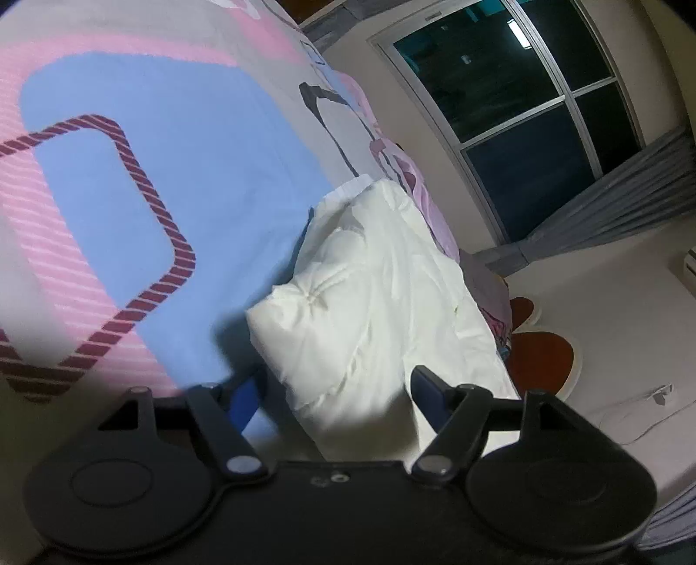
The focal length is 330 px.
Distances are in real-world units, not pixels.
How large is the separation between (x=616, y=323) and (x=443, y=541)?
2177mm

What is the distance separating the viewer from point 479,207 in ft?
6.35

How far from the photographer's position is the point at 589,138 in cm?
147.9

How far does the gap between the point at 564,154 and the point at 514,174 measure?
41.0 cm

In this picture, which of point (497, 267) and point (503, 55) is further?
point (497, 267)

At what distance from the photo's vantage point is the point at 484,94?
61.20 inches

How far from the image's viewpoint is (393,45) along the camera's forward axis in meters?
1.48

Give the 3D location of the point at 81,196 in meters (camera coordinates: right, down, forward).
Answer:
(-0.126, -0.046, 0.110)

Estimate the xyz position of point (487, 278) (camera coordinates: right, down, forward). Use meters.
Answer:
(0.869, -0.088, 1.828)

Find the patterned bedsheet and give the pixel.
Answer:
(173, 173)

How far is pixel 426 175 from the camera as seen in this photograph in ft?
6.12

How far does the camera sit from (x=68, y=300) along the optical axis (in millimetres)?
94

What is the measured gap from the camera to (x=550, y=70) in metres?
1.32

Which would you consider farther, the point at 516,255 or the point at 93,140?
the point at 516,255

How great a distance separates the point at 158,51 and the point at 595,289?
2.46 metres

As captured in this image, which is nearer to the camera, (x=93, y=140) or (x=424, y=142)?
(x=93, y=140)

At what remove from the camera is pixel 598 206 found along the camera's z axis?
1597mm

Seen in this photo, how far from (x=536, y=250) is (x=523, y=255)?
10.1 cm
